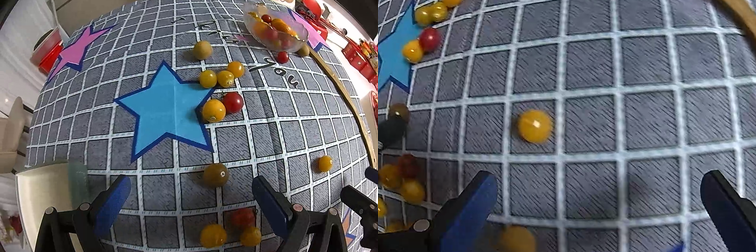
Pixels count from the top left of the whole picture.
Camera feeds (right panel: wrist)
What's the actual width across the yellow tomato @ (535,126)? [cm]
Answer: Close to 2.3 cm.
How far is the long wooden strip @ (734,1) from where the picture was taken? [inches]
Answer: 6.3 in or so.
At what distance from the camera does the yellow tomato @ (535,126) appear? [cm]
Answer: 14.8 cm from the camera.
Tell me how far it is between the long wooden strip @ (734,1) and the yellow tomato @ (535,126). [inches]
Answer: About 7.0 in, straight-line.
